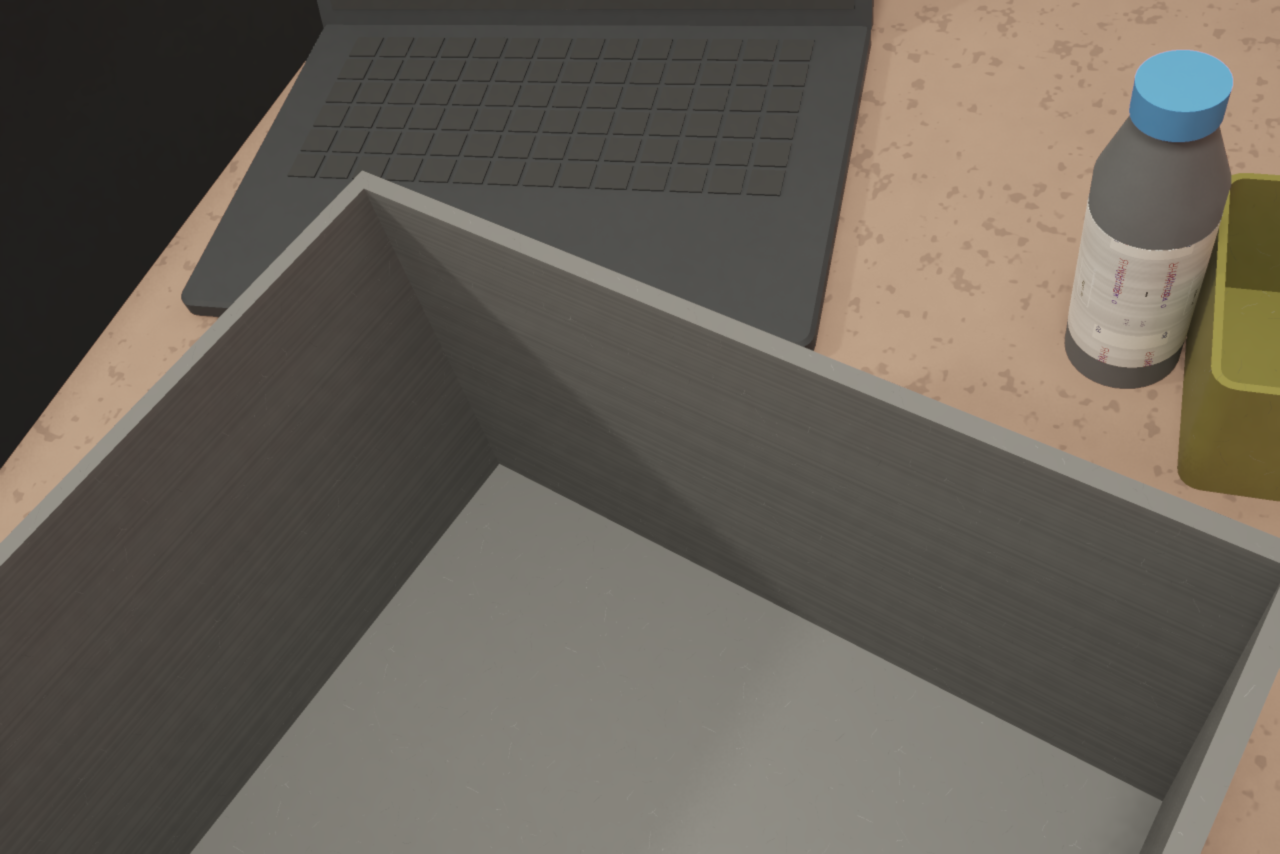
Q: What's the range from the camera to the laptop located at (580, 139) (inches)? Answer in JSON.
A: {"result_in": 24.9}
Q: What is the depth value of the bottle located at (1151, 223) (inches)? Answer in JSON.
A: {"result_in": 17.0}
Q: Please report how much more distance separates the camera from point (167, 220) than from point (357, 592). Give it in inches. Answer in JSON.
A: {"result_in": 12.5}
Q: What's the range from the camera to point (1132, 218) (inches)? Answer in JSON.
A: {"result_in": 17.1}
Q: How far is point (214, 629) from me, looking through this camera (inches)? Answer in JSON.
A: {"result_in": 16.7}
